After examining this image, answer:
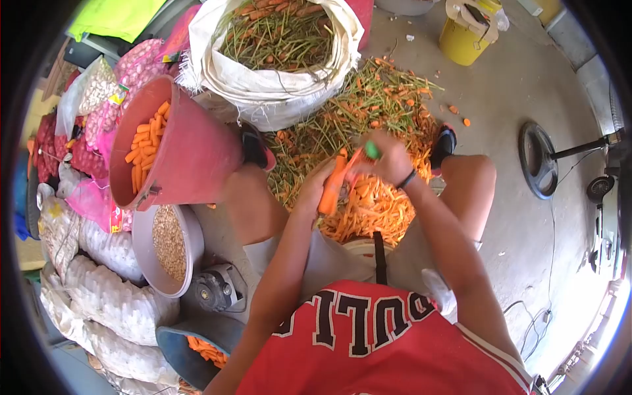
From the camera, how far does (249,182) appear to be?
43.4cm

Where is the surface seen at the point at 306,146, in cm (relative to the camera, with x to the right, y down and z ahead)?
(-6.7, -20.9, 72.9)

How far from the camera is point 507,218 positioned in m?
0.754

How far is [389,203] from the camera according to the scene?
2.306ft

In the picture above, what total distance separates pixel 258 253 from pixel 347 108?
54.8cm

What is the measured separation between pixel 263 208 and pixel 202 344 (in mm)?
1059

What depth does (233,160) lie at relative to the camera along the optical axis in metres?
0.745

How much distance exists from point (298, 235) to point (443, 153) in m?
0.740

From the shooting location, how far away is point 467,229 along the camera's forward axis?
33.6cm

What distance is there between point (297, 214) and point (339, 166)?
125 mm

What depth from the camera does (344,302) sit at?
31.9 centimetres

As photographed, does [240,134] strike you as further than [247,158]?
Yes

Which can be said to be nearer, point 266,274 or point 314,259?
point 266,274

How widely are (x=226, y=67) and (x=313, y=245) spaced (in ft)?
1.616

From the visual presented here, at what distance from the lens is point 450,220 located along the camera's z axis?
31.2 cm

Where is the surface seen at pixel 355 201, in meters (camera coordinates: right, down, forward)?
(0.101, -0.005, 0.656)

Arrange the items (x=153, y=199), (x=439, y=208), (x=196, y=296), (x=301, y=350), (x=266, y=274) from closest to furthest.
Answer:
(x=301, y=350)
(x=439, y=208)
(x=266, y=274)
(x=153, y=199)
(x=196, y=296)

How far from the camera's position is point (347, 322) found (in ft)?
0.948

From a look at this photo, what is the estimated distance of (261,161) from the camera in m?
0.872

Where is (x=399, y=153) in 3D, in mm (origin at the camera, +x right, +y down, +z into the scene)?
(136, -89, 343)

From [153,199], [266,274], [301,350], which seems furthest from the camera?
[153,199]

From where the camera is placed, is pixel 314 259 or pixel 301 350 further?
pixel 314 259

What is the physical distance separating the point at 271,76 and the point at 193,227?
0.797 m
